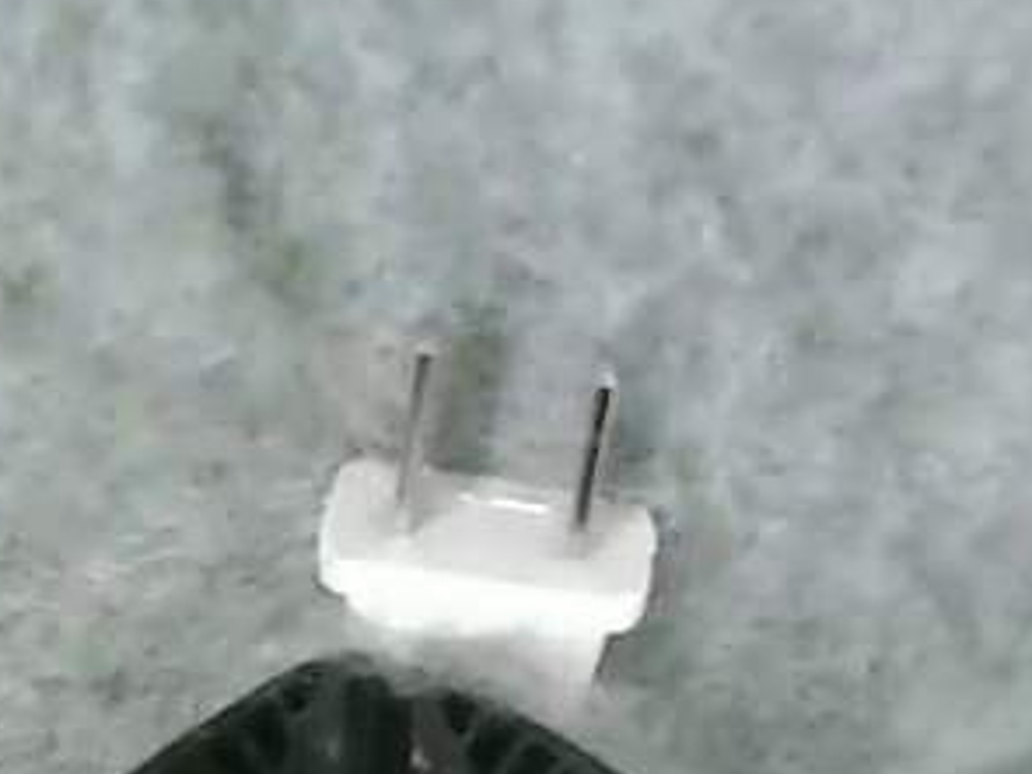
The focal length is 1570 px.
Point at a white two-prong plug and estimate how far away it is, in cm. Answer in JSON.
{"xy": [477, 562], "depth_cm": 12.1}
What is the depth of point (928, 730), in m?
0.136
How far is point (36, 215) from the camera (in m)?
0.116
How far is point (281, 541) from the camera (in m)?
0.128
